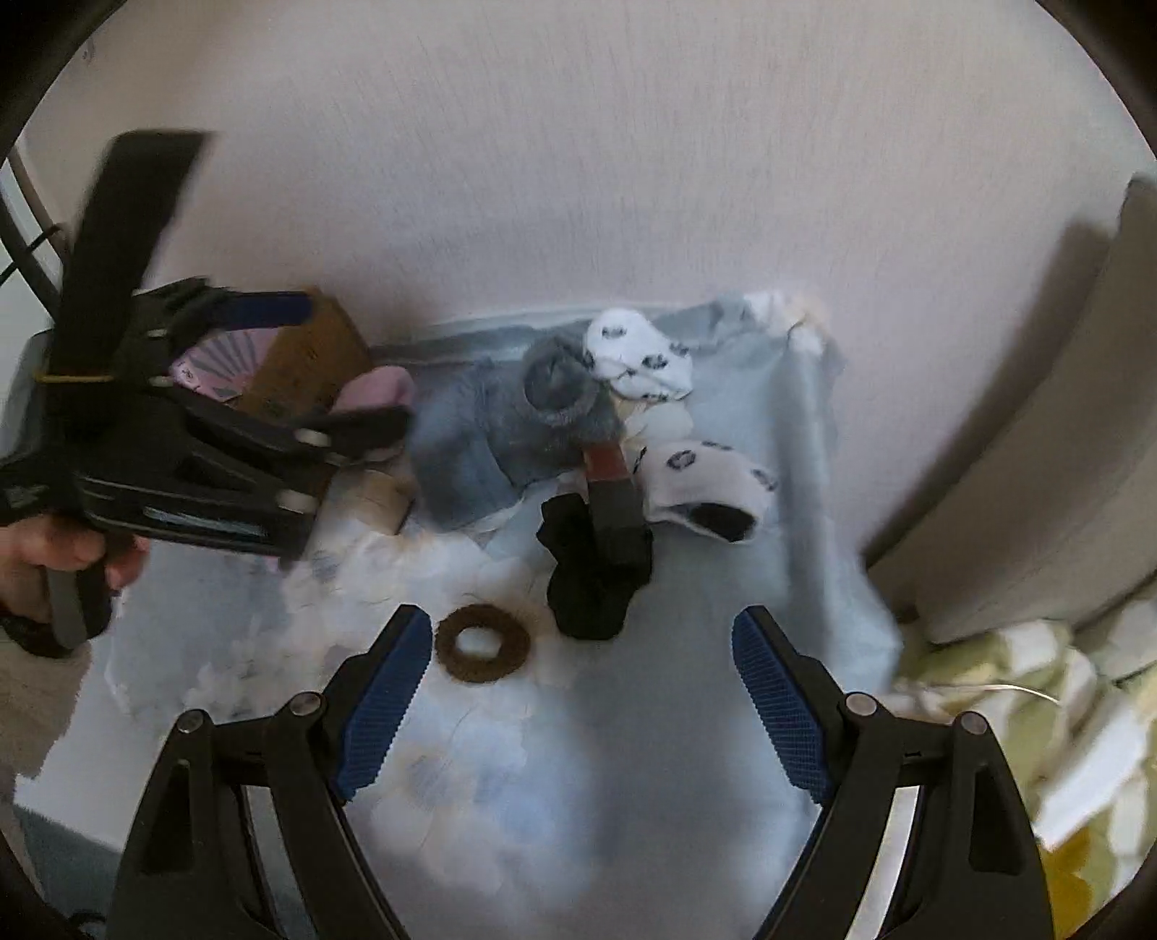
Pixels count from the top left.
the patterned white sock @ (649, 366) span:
2.6 inches
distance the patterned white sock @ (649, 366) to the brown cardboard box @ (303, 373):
9.0 inches
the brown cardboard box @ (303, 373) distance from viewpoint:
10.1 inches
